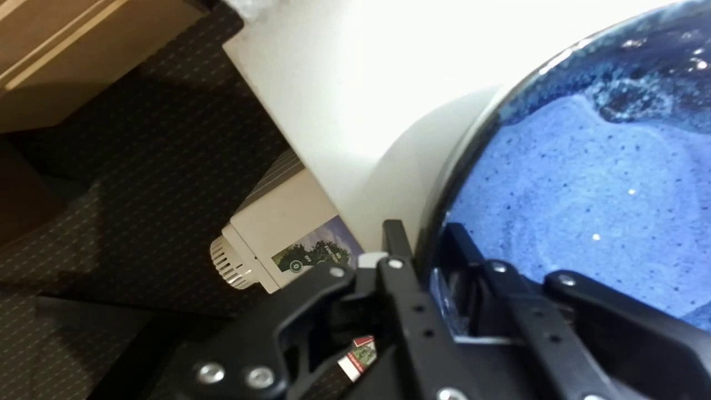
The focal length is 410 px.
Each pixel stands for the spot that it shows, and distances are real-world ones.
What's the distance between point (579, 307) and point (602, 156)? Roughly 8.1 cm in a straight line.
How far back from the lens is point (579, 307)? Somewhere near 11.4 cm.
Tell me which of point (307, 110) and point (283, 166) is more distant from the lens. Point (283, 166) lies farther out.
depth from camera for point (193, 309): 106.8 cm from the camera.
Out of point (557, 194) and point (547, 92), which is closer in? That would be point (547, 92).
